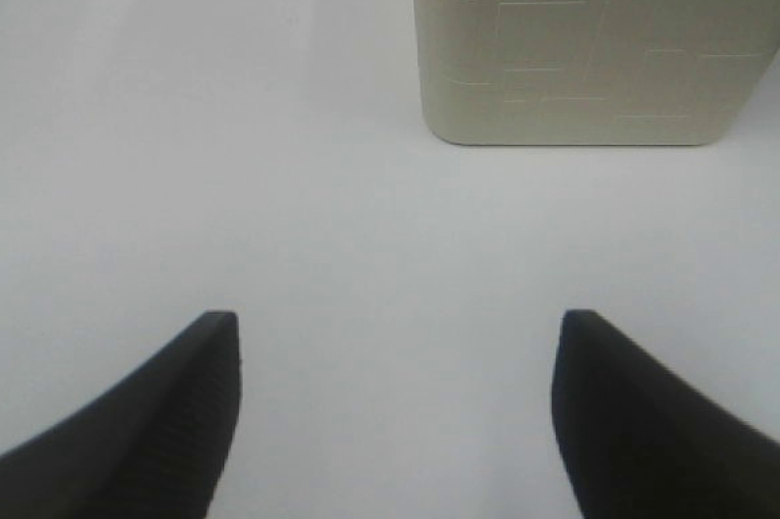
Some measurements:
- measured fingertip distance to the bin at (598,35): 10.9 inches
